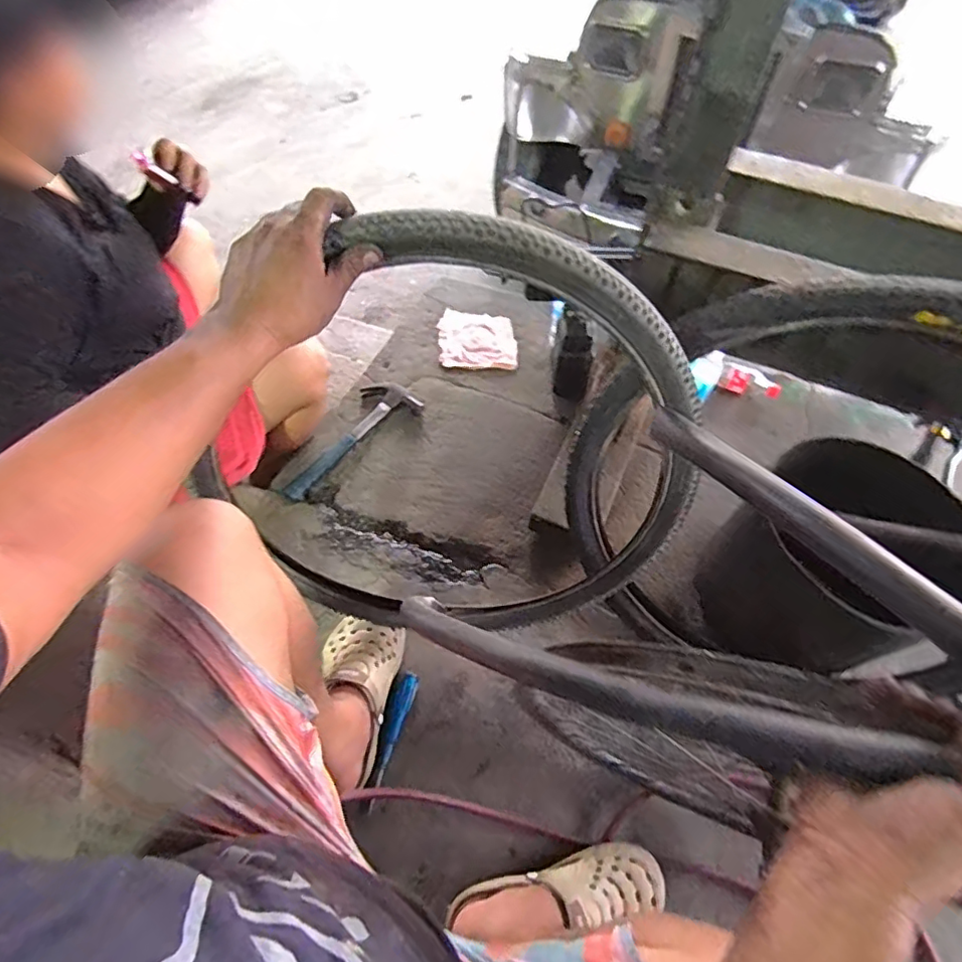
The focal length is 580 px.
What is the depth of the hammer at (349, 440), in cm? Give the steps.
Opposite edges: (281, 492), (413, 395)
Real size across the view ≈ 33.2 cm
Apparent size = sqrt((413 - 281)^2 + (492 - 395)^2) = 164 px
Distance from the camera = focal length * real size / apparent size = 580 * 33.2 / 164 = 117.4 cm
